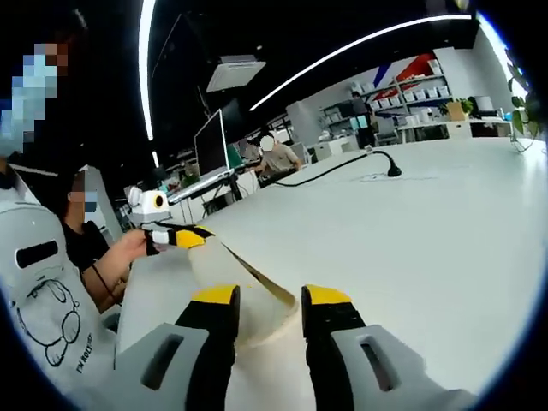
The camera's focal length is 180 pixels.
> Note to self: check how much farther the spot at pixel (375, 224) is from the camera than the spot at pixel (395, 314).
12.4 cm
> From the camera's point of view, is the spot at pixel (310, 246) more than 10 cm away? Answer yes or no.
yes
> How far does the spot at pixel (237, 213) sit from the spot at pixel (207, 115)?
54.6 cm
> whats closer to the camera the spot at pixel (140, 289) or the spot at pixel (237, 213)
the spot at pixel (140, 289)
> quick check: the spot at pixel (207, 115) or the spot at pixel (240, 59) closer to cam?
the spot at pixel (207, 115)
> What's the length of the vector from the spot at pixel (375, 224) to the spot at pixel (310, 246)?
9.5 cm
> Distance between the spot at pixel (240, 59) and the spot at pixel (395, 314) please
329.8 cm
